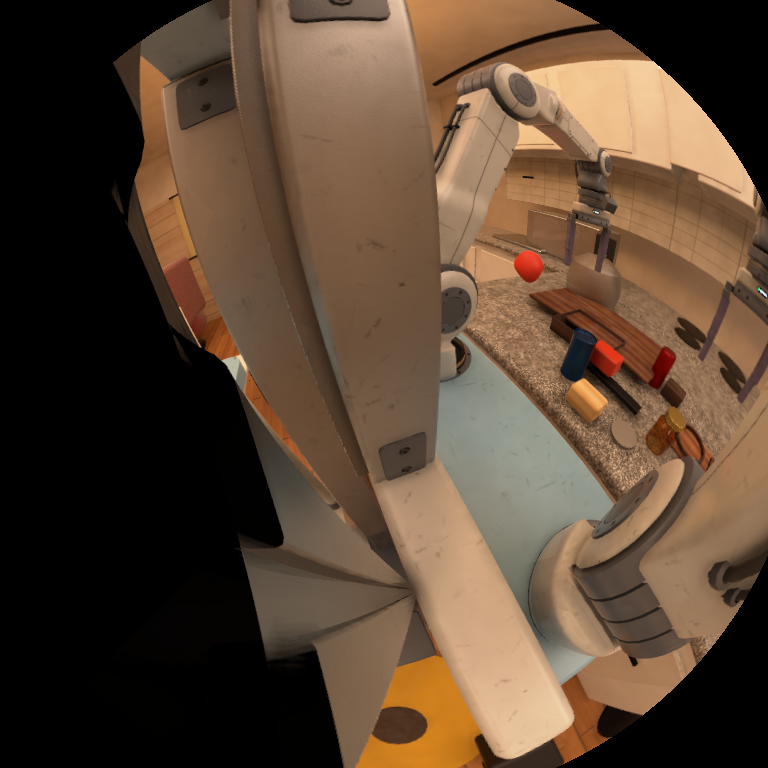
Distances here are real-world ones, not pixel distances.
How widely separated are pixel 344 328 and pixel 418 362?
3.7 cm

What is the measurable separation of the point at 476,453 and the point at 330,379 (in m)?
0.208

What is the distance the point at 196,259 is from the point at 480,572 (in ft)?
15.291

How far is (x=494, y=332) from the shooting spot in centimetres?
71.3

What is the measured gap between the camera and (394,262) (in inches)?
2.99

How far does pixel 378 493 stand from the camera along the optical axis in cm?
16.4

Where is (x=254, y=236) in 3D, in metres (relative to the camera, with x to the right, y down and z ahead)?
(-0.085, -0.097, 0.132)

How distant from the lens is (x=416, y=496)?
0.154 m

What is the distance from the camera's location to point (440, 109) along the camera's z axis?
95.21 inches

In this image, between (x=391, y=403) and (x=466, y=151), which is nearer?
(x=391, y=403)

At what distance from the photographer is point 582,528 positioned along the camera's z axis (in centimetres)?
12.9

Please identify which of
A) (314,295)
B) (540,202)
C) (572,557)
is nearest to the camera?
(314,295)

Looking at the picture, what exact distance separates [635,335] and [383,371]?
1024 millimetres

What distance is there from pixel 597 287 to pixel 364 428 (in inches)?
44.15

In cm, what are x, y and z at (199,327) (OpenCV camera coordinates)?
(-234.3, -71.7, 257.2)

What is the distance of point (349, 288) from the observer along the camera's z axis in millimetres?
77

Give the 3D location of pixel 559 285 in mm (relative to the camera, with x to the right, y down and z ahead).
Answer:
(857, -481, 967)

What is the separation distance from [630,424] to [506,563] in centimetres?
53.9

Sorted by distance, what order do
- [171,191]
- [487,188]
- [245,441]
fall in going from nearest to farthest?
[245,441]
[487,188]
[171,191]

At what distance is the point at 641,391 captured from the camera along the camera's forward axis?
1.487ft

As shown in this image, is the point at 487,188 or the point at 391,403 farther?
the point at 487,188

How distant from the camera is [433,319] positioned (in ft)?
0.313
